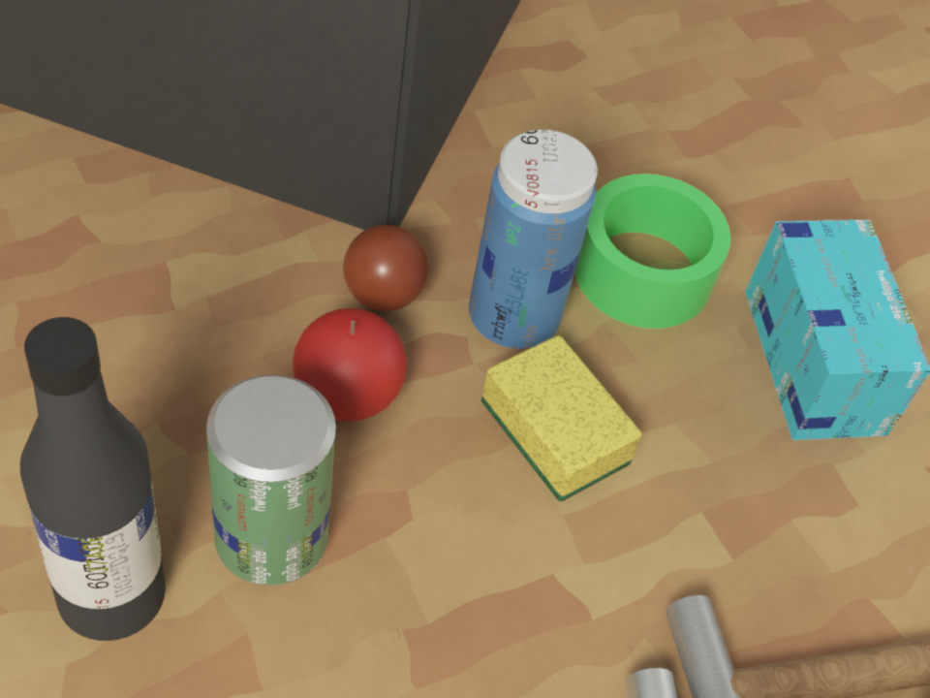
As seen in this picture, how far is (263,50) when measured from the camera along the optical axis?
848 millimetres

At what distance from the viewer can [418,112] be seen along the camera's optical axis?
879 mm

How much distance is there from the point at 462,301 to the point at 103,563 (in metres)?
0.33

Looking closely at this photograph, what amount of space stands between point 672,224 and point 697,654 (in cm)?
33.1

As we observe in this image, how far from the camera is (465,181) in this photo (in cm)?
98.3

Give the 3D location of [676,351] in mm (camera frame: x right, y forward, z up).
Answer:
(143, 910, -2)

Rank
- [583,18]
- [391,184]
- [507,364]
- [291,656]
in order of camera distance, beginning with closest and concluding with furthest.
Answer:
[291,656] < [507,364] < [391,184] < [583,18]

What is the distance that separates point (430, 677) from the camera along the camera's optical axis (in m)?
0.75

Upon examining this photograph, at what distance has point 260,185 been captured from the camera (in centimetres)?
94.6

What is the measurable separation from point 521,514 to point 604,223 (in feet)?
0.76

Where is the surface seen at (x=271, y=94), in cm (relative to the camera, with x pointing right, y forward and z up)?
(-12.5, 87.4, 16.5)

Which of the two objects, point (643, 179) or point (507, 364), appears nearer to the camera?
point (507, 364)

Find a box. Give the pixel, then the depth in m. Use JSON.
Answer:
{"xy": [835, 330], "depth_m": 0.838}

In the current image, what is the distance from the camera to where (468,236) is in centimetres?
95.1

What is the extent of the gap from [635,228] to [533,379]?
187mm

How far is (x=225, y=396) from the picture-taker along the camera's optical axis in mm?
700

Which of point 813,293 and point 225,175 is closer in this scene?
point 813,293

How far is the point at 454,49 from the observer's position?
3.030 ft
